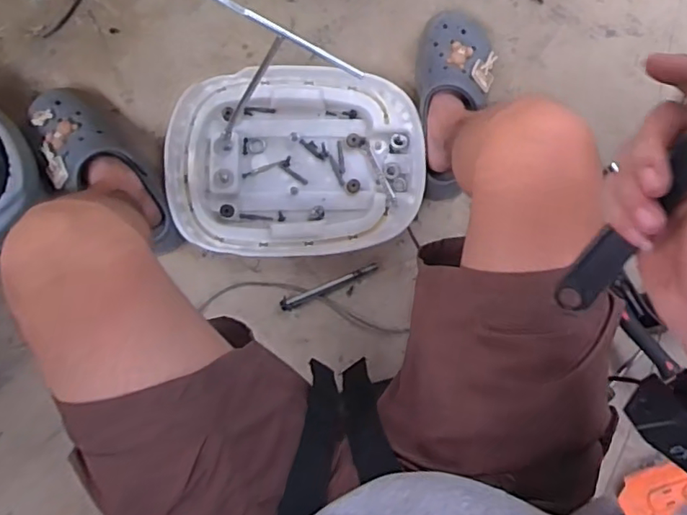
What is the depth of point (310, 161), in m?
0.788
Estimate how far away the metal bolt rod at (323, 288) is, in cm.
80.5
